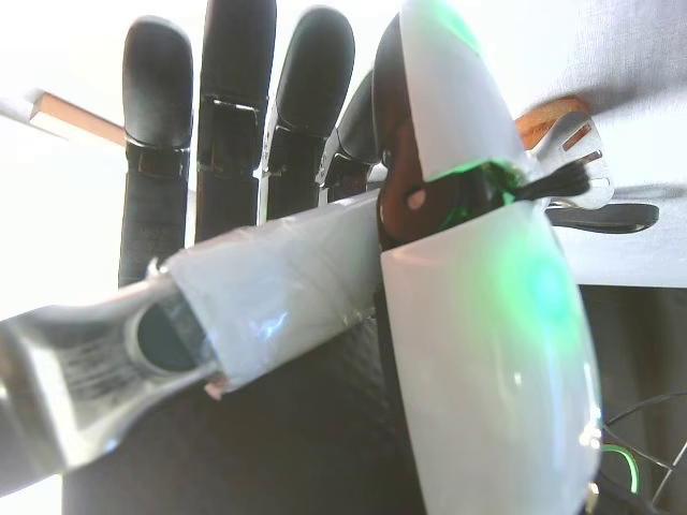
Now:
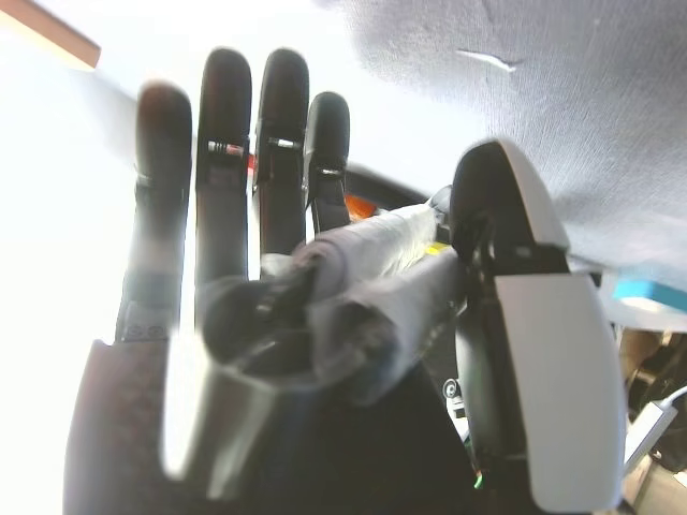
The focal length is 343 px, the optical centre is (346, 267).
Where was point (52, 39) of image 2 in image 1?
[71, 123]
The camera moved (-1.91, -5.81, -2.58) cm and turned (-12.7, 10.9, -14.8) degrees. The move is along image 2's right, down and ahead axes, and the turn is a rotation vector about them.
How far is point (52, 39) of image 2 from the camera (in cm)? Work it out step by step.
In image 1: (71, 123)
Lens distortion: too large to triangulate
Depth ≈ 17.4 cm
